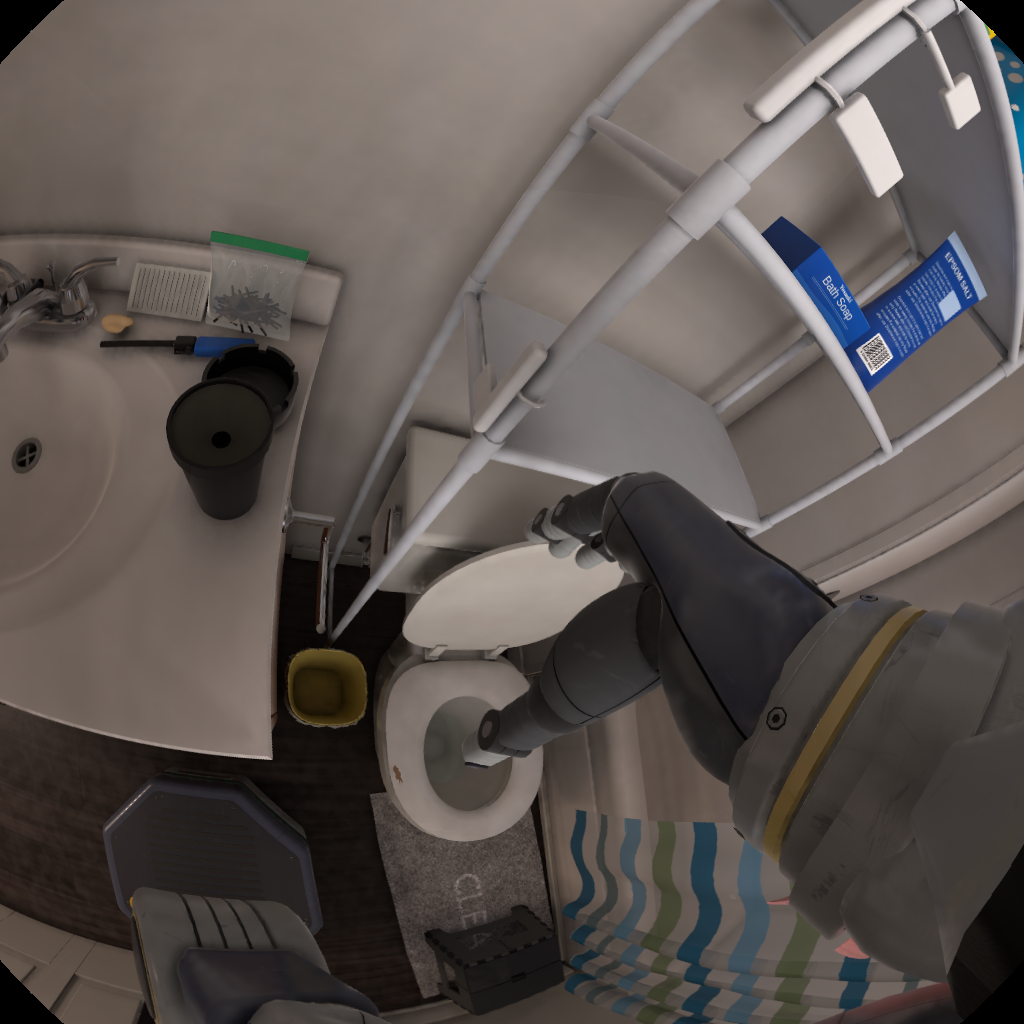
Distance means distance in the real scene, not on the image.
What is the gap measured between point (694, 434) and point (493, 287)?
1.074 ft

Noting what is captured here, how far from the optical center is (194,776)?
0.590 metres

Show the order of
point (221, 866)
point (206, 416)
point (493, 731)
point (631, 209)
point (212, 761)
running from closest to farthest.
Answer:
point (493, 731)
point (206, 416)
point (631, 209)
point (221, 866)
point (212, 761)

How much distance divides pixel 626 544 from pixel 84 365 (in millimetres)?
559

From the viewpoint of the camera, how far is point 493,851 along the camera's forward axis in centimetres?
97.4

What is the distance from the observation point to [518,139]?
290mm

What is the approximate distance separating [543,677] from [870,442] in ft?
2.380

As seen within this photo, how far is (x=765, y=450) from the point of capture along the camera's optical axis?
68.6 centimetres

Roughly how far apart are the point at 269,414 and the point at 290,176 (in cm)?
28.1

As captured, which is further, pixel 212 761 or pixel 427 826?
pixel 212 761

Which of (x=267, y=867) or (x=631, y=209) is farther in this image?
(x=267, y=867)

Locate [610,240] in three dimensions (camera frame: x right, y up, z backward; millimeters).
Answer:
(118, 325, -408)

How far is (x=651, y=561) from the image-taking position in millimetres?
100

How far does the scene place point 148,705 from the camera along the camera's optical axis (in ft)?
0.654

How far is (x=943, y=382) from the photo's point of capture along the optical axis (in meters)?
0.370

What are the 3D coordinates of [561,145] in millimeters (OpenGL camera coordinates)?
(43, 321, -256)

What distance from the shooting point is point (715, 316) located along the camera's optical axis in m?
0.515

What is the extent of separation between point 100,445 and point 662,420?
0.678 meters

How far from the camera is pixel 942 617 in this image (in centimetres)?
4.0

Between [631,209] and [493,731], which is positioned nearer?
[493,731]

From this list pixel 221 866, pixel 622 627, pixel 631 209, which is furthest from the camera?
pixel 221 866

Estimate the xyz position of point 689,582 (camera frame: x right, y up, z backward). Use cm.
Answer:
(3.9, -1.5, -8.3)

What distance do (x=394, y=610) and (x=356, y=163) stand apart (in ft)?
3.800
